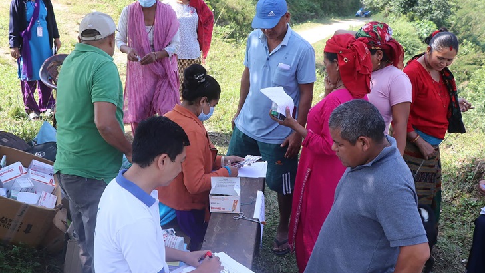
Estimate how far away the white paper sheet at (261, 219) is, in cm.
295.5
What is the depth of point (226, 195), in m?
2.830
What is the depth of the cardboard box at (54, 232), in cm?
363.9
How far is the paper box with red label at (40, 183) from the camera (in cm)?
386.1
